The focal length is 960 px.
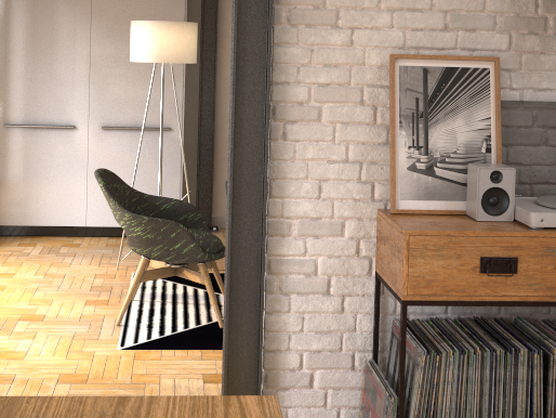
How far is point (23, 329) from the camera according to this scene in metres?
5.26

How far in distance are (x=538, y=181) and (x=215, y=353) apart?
2038mm

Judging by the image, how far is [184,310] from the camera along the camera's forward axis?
5.75m

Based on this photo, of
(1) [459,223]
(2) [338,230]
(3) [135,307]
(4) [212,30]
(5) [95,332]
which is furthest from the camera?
(4) [212,30]

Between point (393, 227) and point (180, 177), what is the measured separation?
4529 mm

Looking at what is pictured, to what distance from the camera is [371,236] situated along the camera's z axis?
11.9ft

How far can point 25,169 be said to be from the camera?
7559 millimetres

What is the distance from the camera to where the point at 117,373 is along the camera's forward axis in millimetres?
4639

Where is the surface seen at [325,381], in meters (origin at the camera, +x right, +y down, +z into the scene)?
(0.18, 0.64, 3.71)

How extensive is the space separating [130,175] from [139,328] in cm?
251

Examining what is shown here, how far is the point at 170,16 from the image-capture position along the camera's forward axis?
7480 mm

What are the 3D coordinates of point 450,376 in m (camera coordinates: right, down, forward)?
(0.57, 0.55, 3.29)

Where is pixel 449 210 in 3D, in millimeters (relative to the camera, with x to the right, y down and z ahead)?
(618, 3, 3497)

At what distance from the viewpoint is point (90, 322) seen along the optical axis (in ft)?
17.9

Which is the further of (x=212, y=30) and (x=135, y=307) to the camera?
(x=212, y=30)

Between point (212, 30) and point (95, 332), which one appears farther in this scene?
point (212, 30)

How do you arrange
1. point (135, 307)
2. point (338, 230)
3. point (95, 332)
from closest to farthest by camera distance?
point (338, 230), point (95, 332), point (135, 307)

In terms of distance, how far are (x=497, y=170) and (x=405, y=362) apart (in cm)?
73

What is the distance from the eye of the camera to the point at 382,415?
3.33 m

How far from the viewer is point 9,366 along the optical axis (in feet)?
15.3

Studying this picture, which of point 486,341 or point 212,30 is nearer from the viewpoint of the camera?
point 486,341

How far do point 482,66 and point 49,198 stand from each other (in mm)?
4843

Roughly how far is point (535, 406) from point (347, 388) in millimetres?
717
